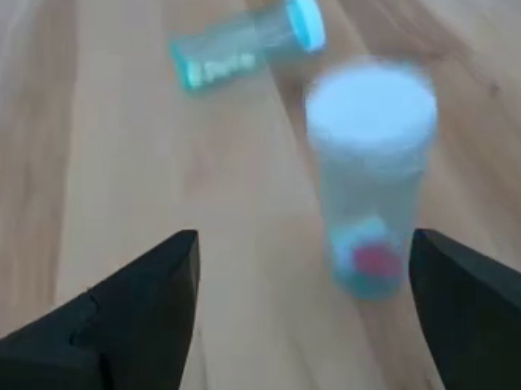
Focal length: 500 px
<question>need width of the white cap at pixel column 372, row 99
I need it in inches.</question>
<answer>1.1 in</answer>
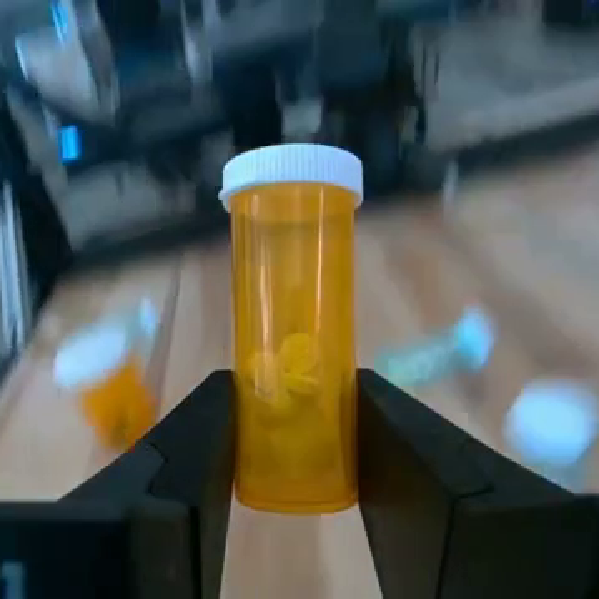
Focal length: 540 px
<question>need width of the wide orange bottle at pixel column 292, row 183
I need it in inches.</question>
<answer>0.8 in</answer>
